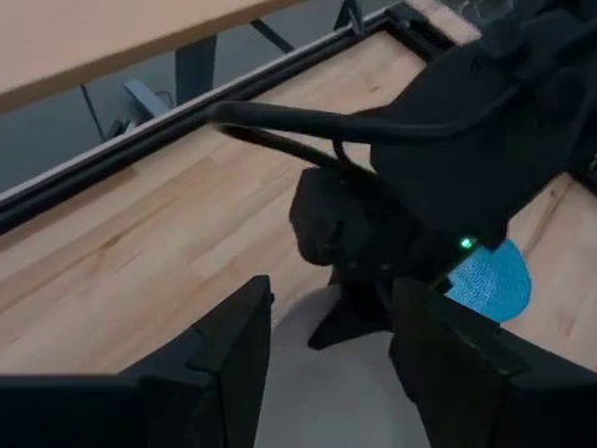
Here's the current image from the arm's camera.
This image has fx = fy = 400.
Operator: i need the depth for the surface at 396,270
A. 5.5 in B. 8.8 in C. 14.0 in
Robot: B
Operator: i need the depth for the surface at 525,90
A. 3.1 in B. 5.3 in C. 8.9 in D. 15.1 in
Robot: B
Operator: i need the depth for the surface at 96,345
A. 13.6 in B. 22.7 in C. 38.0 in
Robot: A
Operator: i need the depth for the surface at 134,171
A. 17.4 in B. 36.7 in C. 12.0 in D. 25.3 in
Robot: A
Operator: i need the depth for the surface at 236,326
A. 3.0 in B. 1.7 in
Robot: A
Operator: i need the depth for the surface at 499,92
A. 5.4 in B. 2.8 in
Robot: A
